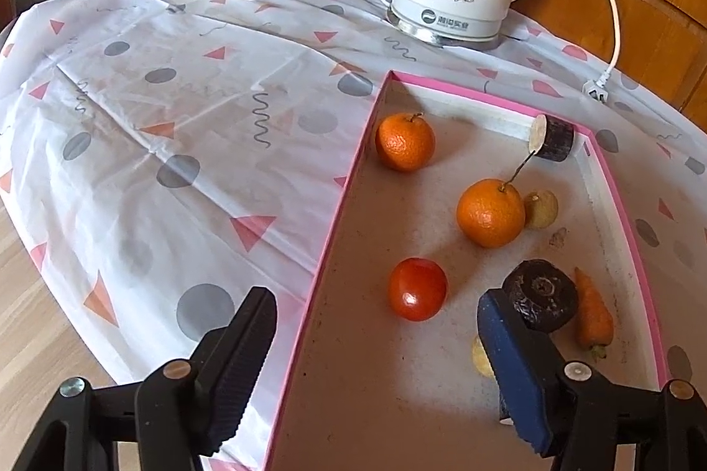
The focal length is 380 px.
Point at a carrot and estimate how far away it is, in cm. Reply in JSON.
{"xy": [594, 316], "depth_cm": 17.8}
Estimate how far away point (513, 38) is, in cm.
49.3
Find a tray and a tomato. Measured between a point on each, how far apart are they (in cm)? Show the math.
Tray: pixel (329, 257), depth: about 17.8 cm
Tomato: pixel (416, 289), depth: about 16.9 cm
Difference in the image plane: about 4.3 cm
Depth difference = 17.8 - 16.9 = 0.9 cm
Total distance = sqrt(difference in the image plane^2 + depth difference^2) = sqrt(4.3^2 + 0.9^2) = 4.4 cm
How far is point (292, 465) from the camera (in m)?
0.123
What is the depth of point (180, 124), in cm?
25.6
